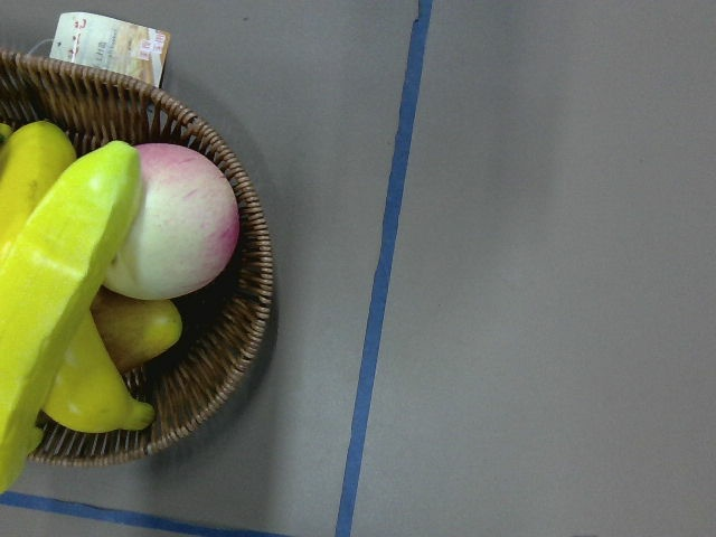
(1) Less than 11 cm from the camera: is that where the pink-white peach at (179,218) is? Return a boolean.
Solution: false
